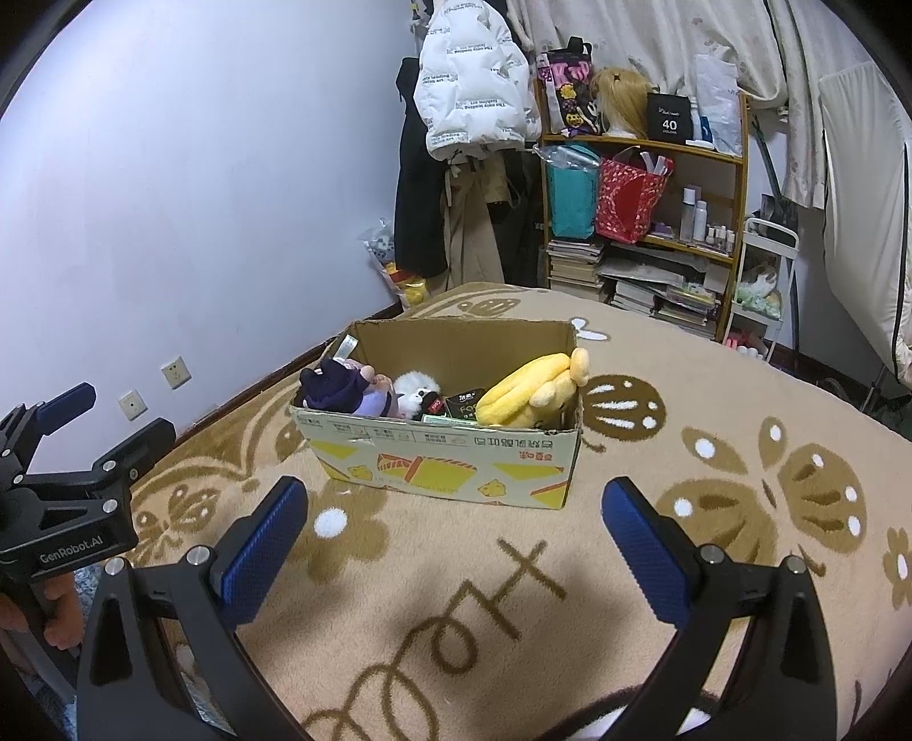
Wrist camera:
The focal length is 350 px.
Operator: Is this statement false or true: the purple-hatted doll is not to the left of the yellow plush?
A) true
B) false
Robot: B) false
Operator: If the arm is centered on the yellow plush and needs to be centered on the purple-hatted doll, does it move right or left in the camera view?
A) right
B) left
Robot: B) left
